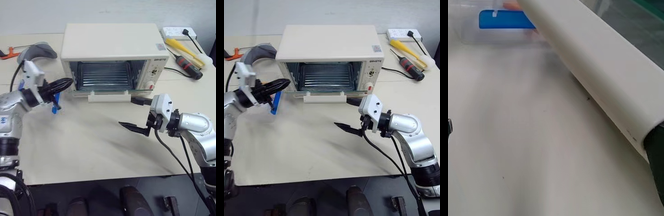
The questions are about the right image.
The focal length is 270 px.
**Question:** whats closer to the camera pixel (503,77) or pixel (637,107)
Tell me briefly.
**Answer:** Pixel (637,107) is the nearer one.

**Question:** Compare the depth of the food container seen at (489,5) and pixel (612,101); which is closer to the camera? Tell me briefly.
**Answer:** Pixel (612,101), I think.

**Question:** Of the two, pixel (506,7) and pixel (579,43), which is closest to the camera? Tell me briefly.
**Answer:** Should be pixel (579,43).

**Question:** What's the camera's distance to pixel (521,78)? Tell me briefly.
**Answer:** Its depth is about 12.1 inches.

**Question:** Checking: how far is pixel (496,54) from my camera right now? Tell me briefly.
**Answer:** The camera is 13.2 inches from pixel (496,54).

